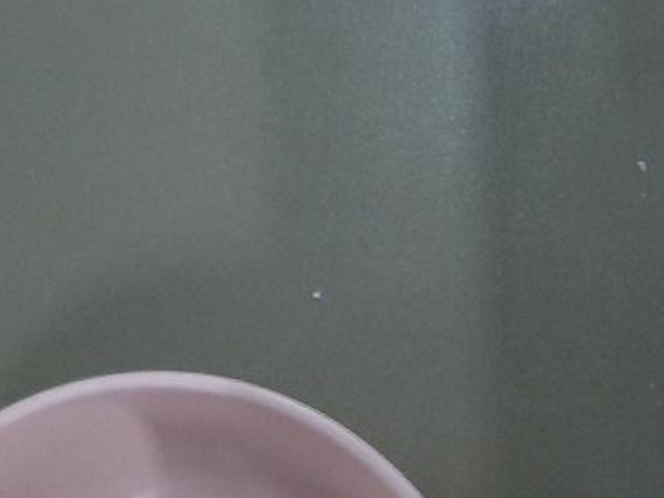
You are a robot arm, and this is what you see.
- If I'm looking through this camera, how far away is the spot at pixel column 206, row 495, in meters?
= 0.195
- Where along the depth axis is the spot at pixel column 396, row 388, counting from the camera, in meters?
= 0.200
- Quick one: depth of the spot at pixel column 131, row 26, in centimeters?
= 23.1
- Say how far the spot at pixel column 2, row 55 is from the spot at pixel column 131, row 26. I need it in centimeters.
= 3.8
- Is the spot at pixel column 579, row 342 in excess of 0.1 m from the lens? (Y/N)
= Y
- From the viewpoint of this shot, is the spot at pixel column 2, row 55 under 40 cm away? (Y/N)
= Y
